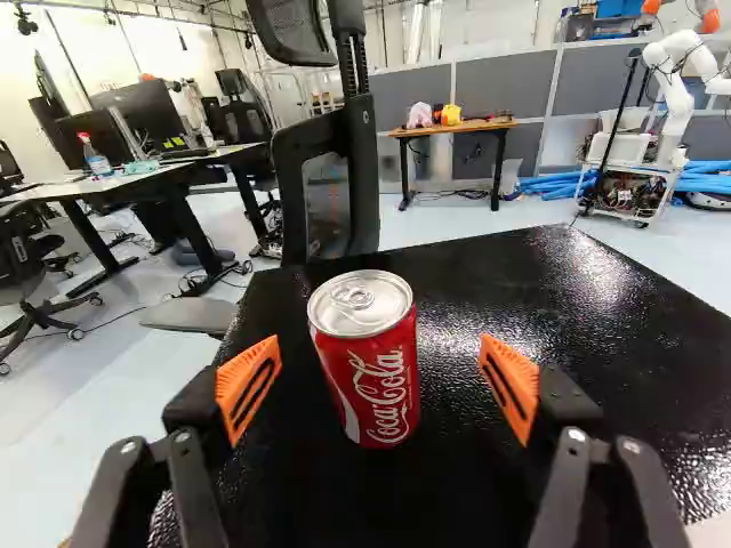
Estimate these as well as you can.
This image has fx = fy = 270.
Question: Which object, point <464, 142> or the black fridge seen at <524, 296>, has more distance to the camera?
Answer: point <464, 142>

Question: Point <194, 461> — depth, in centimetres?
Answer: roughly 10 cm

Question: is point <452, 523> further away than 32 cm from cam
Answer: nope

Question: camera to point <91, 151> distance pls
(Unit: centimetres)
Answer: roughly 152 cm

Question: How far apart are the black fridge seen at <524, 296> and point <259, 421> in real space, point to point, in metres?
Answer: roughly 0.28 m

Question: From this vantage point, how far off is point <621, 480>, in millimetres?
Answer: roughly 97 mm

